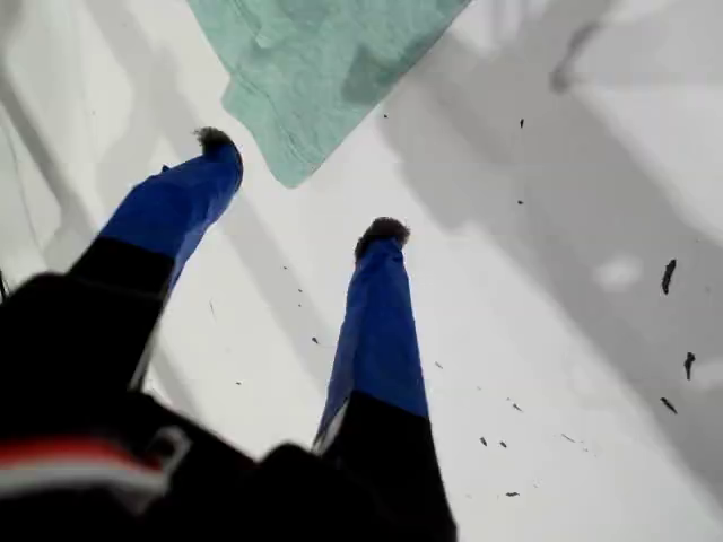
Query: Depth of the point at (673, 233) from the viewer? Roughly is fine.
Result: About 6 inches.
Query: In this picture, how far from the camera is the point at (220, 242)? Roughly is fine.
Result: About 11 inches.
Query: Say the depth of the point at (597, 333). Roughly is fine.
Result: About 7 inches.
Query: What's the range from the camera to the point at (686, 134)? Roughly is fine.
Result: About 6 inches.
